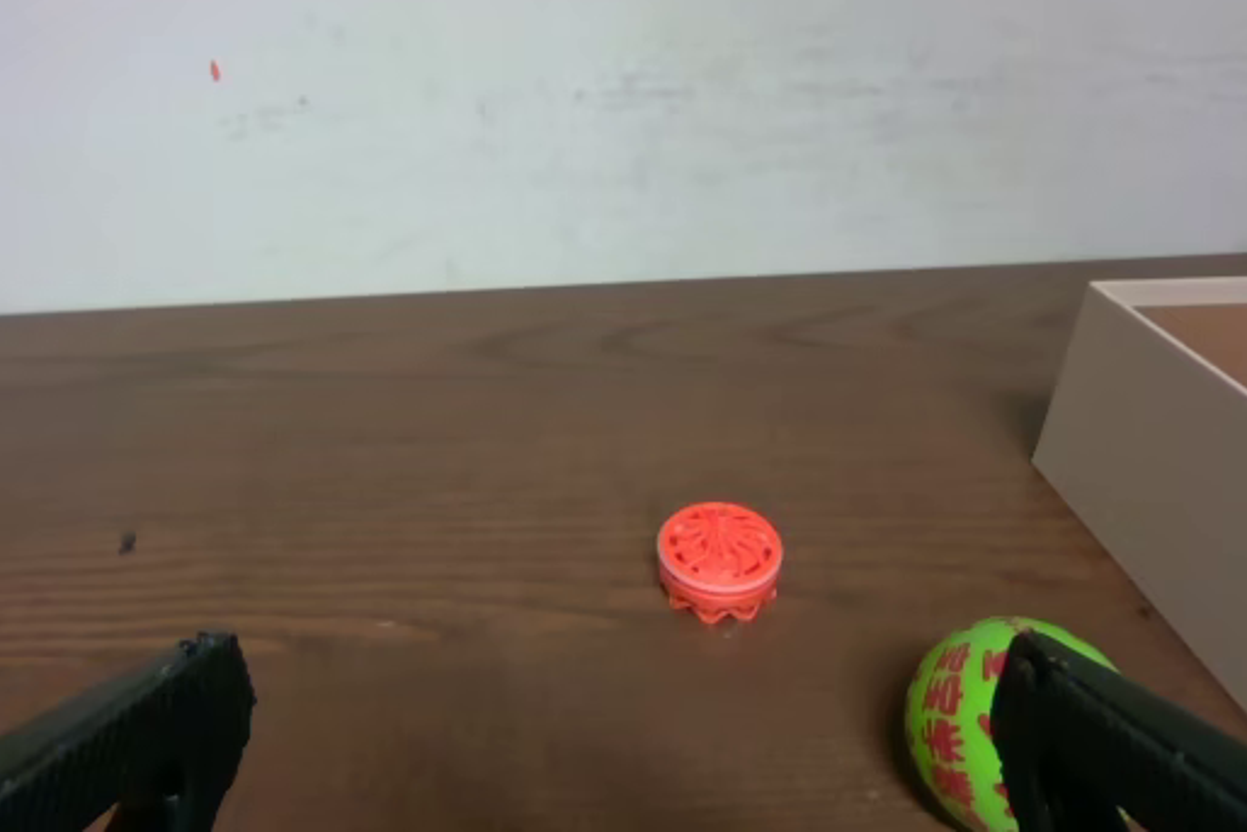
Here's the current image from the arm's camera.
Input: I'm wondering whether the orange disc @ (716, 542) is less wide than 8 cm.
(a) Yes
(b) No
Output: a
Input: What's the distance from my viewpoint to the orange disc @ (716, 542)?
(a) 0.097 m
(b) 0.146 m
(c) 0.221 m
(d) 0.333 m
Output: d
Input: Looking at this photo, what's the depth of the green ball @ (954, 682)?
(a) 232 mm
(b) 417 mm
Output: a
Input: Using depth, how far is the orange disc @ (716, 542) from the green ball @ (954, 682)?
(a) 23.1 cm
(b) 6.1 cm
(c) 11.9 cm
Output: c
